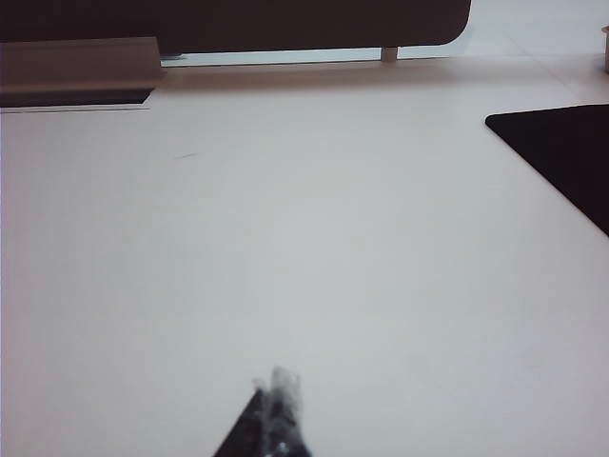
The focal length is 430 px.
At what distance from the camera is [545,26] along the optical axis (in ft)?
2.45

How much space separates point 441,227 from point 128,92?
0.46 meters

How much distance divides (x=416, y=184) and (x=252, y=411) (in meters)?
0.24

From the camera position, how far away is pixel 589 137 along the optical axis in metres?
0.42

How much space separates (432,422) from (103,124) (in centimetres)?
46.3

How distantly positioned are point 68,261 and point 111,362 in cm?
10.6

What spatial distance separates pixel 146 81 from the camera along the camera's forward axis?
60.5 centimetres

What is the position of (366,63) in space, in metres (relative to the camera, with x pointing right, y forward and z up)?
(0.083, 0.634, 0.239)

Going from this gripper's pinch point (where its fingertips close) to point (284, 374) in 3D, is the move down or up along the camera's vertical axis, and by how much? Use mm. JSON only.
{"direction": "down", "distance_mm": 42}

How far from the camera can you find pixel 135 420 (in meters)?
0.22

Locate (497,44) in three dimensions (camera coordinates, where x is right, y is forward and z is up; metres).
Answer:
(0.292, 0.680, 0.286)

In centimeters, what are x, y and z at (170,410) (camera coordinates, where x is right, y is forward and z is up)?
(-7.0, 22.0, -9.3)

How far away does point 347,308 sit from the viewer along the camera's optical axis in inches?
10.58

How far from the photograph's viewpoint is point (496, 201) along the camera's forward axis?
0.35m

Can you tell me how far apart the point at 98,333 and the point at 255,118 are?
30.9cm

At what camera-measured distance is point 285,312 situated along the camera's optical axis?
10.56 inches

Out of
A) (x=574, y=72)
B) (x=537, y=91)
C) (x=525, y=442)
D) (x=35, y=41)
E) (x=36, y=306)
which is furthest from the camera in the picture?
(x=35, y=41)

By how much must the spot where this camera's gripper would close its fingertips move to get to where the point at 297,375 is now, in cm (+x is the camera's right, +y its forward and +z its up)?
(0.2, 13.8, -4.3)

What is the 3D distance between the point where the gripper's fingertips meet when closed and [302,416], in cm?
13.2

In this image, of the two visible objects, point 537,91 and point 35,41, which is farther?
point 35,41

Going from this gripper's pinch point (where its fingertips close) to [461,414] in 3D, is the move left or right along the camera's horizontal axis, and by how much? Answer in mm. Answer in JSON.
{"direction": "right", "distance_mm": 83}

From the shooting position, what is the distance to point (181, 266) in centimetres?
30.5

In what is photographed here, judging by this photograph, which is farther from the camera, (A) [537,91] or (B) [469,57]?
(B) [469,57]

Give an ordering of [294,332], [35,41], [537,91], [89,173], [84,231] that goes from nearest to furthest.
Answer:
[294,332] < [84,231] < [89,173] < [537,91] < [35,41]

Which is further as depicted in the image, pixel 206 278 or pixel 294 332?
pixel 206 278

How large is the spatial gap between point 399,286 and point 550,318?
89mm

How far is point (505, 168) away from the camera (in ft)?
1.29
